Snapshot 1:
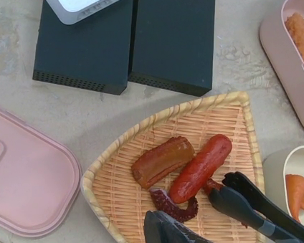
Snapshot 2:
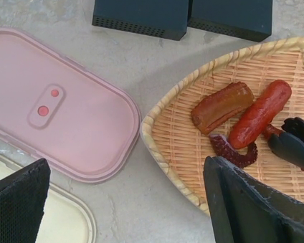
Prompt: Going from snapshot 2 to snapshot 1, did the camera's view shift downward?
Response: no

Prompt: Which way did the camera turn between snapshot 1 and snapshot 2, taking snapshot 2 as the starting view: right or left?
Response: right

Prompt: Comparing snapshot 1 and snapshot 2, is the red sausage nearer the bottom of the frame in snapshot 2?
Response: no

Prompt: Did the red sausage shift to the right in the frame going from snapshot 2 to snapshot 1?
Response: no

